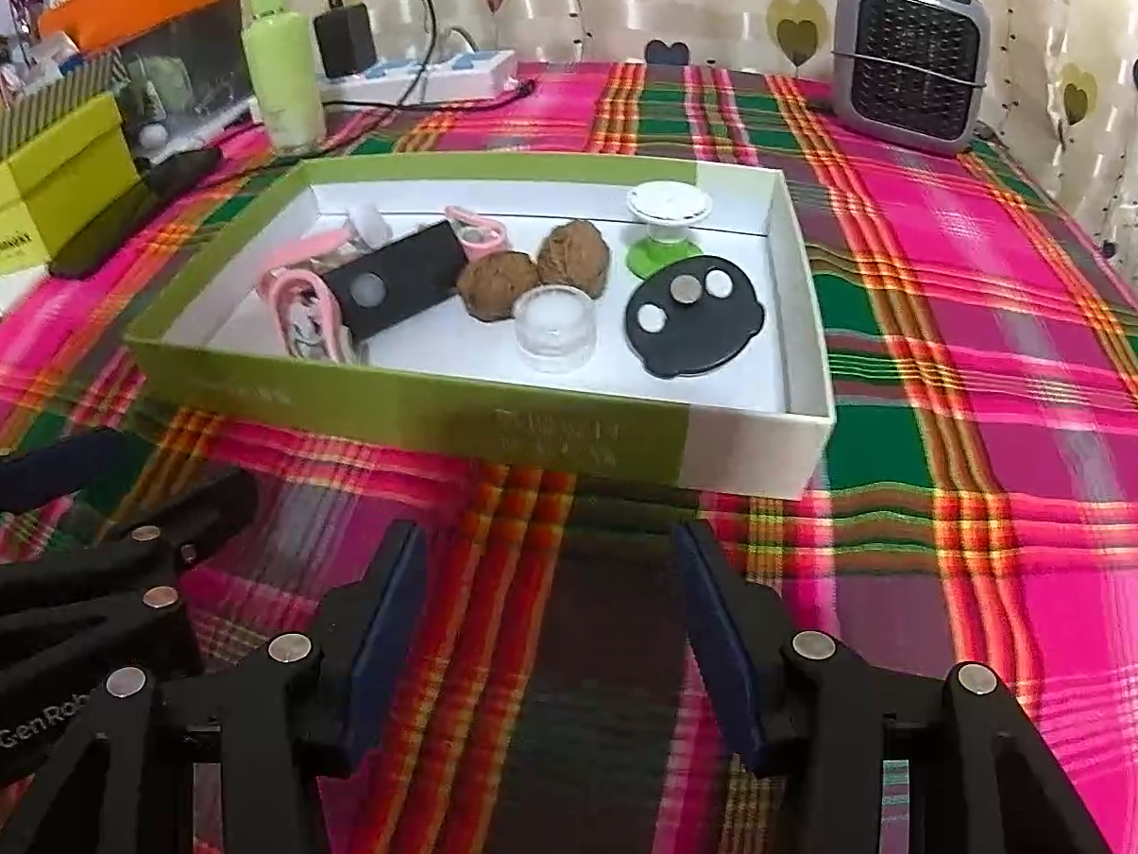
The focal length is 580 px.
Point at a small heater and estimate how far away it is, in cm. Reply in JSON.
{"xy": [908, 62], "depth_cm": 29.7}
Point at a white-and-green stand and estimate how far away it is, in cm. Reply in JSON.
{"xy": [668, 223], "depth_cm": 20.6}
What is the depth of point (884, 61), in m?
0.304
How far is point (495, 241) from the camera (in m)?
0.228
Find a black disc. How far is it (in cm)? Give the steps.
Pixel: (691, 317)
Opposite edges: (666, 264), (718, 368)
Span in the image = √((718 - 666)² + (368 - 264)²) = 116 px
Real span ≈ 4.0 cm
Depth = focal length × real span / span in the image = 580 × 4.0 / 116 = 20.0 cm
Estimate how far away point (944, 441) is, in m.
0.162
